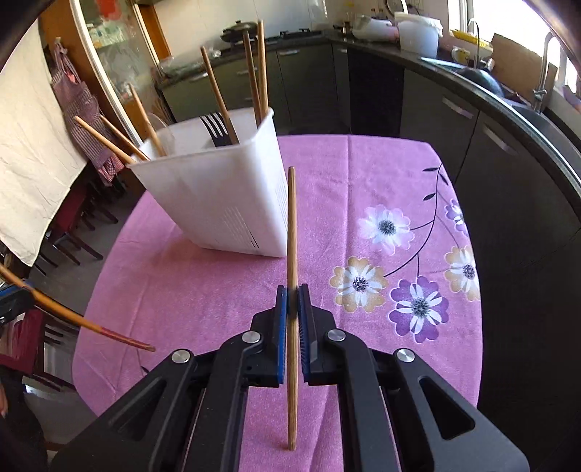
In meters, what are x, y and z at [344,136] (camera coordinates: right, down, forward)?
(0.110, -0.204, 0.401)

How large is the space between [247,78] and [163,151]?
1.52 meters

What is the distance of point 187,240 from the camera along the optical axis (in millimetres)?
313

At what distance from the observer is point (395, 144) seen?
0.36 meters

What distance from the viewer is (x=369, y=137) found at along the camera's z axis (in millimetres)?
386

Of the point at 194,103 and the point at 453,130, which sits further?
the point at 194,103

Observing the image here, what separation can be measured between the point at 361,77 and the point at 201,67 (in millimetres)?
1134

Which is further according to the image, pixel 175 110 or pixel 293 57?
pixel 175 110

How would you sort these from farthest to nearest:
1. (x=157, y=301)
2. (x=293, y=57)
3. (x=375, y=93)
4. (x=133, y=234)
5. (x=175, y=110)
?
1. (x=175, y=110)
2. (x=293, y=57)
3. (x=375, y=93)
4. (x=133, y=234)
5. (x=157, y=301)

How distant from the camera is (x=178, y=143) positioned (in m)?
0.22

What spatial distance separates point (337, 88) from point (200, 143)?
1.68 m

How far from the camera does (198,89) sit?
4.158 ft

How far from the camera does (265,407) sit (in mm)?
170

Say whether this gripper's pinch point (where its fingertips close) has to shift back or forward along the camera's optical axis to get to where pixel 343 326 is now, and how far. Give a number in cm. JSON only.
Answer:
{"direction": "forward", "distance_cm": 7.6}

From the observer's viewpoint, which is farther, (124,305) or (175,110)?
(175,110)

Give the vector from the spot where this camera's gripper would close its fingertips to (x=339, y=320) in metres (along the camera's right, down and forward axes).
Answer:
(0.050, 0.045, 0.081)

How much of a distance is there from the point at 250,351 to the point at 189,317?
0.21 m

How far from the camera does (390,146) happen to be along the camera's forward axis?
0.36m

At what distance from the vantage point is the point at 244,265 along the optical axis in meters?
0.27

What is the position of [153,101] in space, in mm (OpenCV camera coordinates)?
(-924, -944, 1104)

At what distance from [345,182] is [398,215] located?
9.6cm

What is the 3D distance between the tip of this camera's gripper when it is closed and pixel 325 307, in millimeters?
105

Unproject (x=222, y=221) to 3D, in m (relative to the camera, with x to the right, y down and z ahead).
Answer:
(-0.069, -0.019, 0.228)

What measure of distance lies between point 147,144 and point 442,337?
366mm

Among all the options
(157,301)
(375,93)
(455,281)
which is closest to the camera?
(455,281)

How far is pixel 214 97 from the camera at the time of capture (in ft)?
4.43

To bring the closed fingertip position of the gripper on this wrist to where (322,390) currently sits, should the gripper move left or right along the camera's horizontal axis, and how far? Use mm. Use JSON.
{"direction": "right", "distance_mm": 31}
